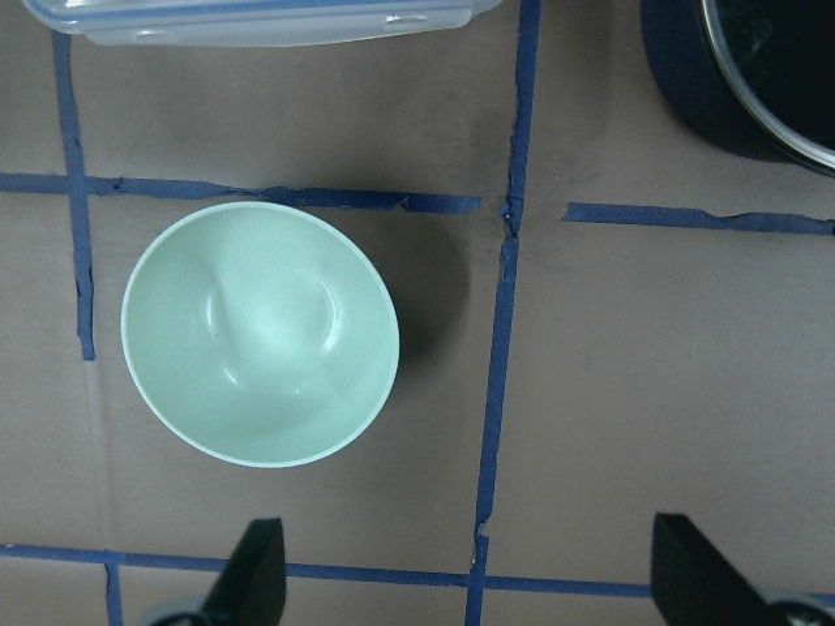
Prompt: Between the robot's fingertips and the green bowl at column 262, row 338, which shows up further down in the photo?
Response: the robot's fingertips

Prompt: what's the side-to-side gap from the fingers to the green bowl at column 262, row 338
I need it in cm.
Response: left 10.3

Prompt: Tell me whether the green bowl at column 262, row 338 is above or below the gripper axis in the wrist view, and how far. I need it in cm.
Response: up 2.7

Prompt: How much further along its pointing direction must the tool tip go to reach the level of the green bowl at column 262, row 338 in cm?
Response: 19.0

